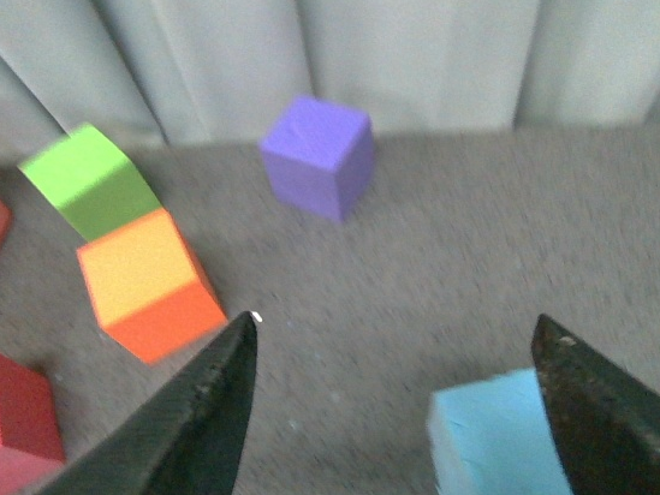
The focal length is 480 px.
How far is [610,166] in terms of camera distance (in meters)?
0.392

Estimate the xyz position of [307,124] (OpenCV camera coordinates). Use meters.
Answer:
(-0.017, -0.090, 0.352)

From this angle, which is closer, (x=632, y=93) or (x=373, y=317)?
(x=373, y=317)

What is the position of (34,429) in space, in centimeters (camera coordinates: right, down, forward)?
(-16.3, 10.0, 26.7)

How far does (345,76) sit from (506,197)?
0.161 meters

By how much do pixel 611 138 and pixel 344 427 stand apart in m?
0.331

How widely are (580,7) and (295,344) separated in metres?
0.310

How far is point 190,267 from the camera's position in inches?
11.20

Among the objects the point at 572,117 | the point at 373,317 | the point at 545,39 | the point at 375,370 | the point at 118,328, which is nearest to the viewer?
the point at 118,328

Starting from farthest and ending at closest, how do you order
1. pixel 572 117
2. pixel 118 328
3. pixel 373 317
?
1. pixel 572 117
2. pixel 373 317
3. pixel 118 328

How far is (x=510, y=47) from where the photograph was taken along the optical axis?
0.340 m

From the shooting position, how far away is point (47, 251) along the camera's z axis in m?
0.382

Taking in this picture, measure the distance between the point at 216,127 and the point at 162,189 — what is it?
0.072 meters

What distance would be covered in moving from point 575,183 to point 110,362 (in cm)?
37.4

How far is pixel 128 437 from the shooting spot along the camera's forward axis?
66mm

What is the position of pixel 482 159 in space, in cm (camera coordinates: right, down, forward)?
(13.0, -7.5, 40.5)

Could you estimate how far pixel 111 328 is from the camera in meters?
0.270

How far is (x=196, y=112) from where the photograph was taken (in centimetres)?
41.8

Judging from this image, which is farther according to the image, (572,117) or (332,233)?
(572,117)

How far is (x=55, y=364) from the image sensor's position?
1.060 ft

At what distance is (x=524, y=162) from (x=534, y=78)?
6.8cm

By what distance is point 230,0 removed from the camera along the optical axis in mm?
320

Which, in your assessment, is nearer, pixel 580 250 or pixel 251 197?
pixel 580 250
